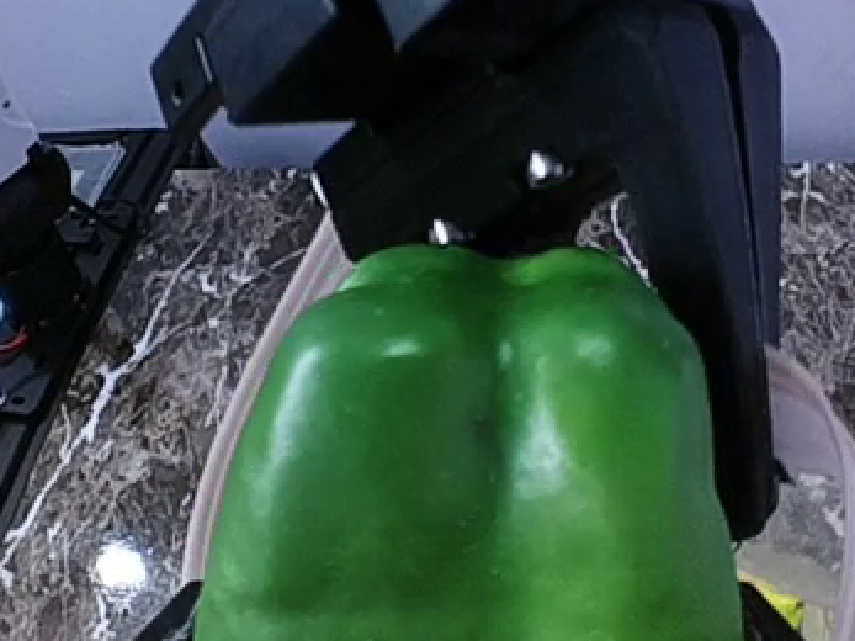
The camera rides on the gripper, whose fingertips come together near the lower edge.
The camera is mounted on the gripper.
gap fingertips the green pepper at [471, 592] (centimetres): 2.5
